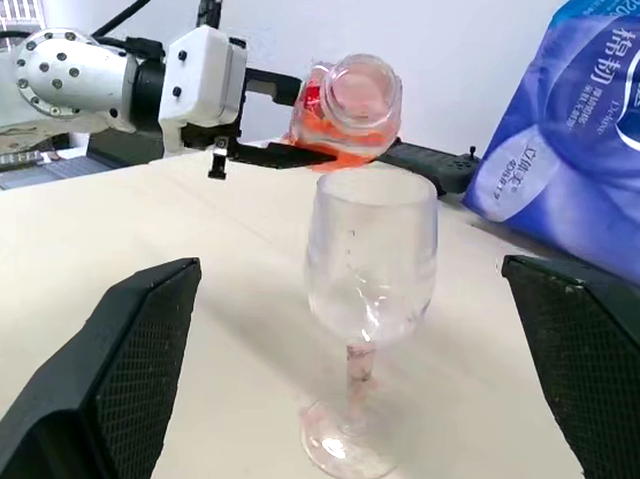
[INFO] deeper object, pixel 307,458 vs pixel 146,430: pixel 307,458
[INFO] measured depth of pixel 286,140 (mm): 304
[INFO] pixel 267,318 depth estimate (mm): 398
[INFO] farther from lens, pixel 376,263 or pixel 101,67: pixel 101,67
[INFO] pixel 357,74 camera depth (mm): 256
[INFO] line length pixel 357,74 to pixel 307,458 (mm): 231
